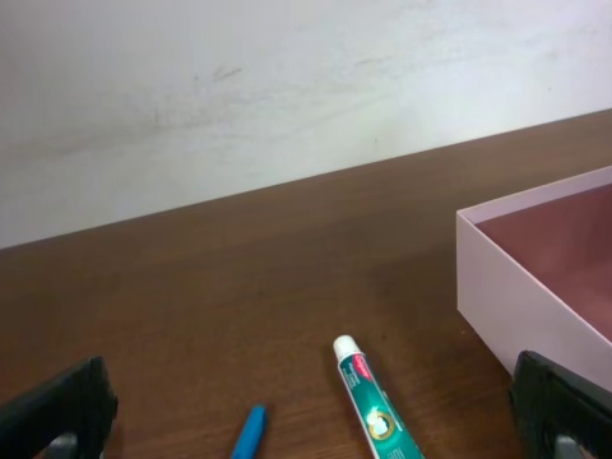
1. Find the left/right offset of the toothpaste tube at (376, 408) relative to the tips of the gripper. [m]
Something like 0.038m to the right.
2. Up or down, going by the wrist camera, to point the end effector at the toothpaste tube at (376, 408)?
Camera frame says down.
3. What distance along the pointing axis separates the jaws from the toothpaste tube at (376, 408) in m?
The toothpaste tube at (376, 408) is 0.107m ahead.
